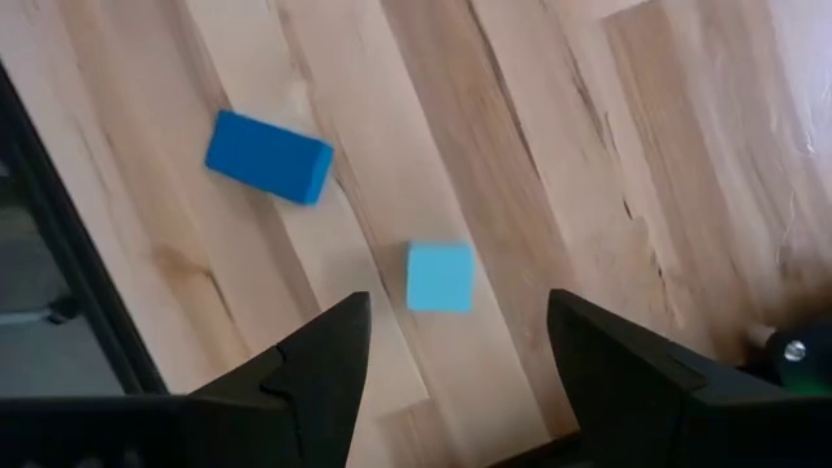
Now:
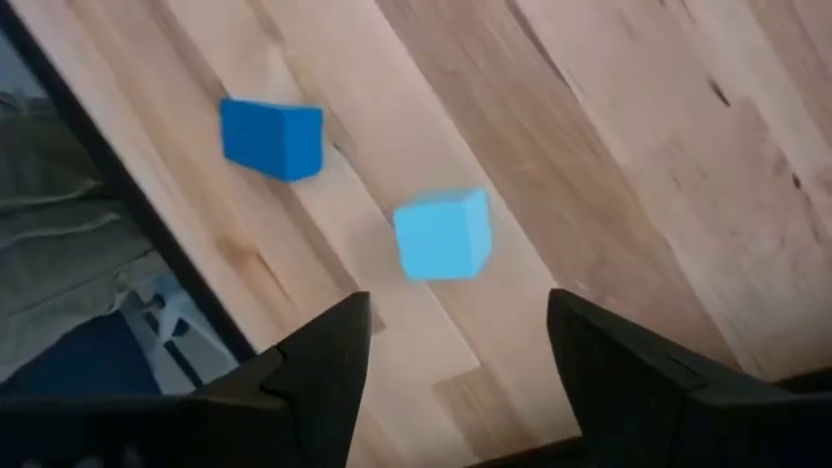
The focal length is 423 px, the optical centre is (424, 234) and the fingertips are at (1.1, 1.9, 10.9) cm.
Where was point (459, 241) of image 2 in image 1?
[464, 280]
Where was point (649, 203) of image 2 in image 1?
[578, 273]
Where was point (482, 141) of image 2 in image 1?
[472, 205]
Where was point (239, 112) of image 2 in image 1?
[240, 127]
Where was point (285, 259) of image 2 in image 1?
[243, 280]
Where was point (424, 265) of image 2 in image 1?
[427, 296]
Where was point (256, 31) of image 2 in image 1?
[286, 65]
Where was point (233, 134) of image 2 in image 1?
[224, 145]
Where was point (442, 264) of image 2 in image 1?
[445, 298]
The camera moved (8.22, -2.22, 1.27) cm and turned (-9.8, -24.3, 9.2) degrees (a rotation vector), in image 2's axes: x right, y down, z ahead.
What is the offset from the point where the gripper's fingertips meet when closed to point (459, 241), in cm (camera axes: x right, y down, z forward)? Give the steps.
Same point in image 1: (464, 280)
Lens distortion: small
Without the rotation = (464, 280) rotated by (9.8, 24.3, -9.2) degrees = (667, 184)
Parallax in x = 667 − 459 = 208 px
Pixels from centre = 667 − 424 = 243 px
Depth = (focal length × move right − pixels from centre × move ahead) ÷ parallax = (423 × 8.22 − 243 × 1.27) ÷ 208 = (3477.06 − 308.61) ÷ 208 = 3168.45 ÷ 208 = 15.2 cm
Right of the camera = (x − centre x) × depth ÷ focal length = (459 − 424) × 15.2 ÷ 423 = 1.3 cm
Down from the camera = (y − centre y) × depth ÷ focal length = (241 − 234) × 15.2 ÷ 423 = 0.3 cm
Offset = (right, down, depth) − fingertips = (1.3, 0.3, 15.2) − (1.1, 1.9, 10.9) = (0.2, -1.6, 4.3) cm
Between the fingers? no
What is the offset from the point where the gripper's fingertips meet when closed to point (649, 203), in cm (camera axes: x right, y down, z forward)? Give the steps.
Same point in image 1: (578, 273)
Lens distortion: small
Without the rotation = (578, 273) rotated by (9.8, 24.3, -9.2) degrees = (837, 149)
Parallax in x = 837 − 649 = 188 px
Pixels from centre = 837 − 424 = 413 px
Depth = (focal length × move right − pixels from centre × move ahead) ÷ parallax = (423 × 8.22 − 413 × 1.27) ÷ 188 = (3477.06 − 524.51) ÷ 188 = 2952.55 ÷ 188 = 15.7 cm
Right of the camera = (x − centre x) × depth ÷ focal length = (649 − 424) × 15.7 ÷ 423 = 8.4 cm
Down from the camera = (y − centre y) × depth ÷ focal length = (203 − 234) × 15.7 ÷ 423 = -1.2 cm
Offset = (right, down, depth) − fingertips = (8.4, -1.2, 15.7) − (1.1, 1.9, 10.9) = (7.3, -3.1, 4.8) cm
Between the fingers? no
